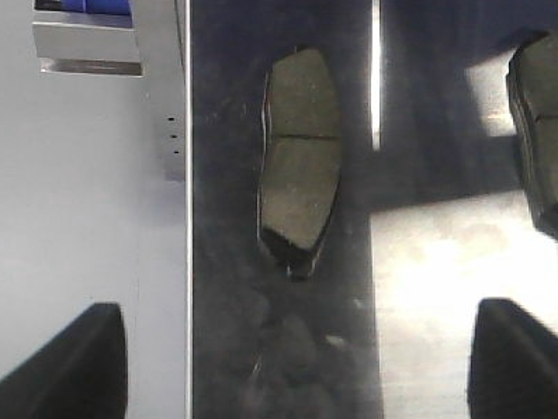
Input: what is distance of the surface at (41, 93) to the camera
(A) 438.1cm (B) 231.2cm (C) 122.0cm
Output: C
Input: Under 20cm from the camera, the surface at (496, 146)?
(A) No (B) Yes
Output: A
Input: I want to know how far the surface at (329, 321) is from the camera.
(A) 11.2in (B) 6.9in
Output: A
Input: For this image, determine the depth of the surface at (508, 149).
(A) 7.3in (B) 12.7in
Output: B
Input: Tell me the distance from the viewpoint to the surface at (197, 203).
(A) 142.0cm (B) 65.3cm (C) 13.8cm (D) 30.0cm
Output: D
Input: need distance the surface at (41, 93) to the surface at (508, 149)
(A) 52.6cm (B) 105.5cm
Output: B
